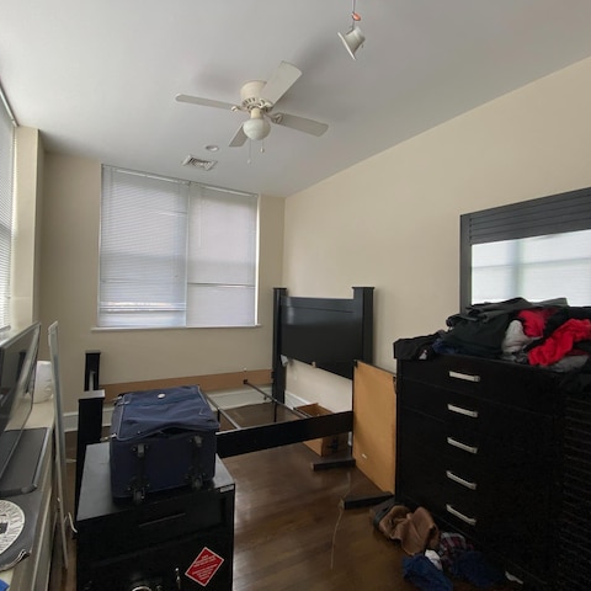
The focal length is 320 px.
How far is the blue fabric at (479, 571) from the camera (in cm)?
158.4
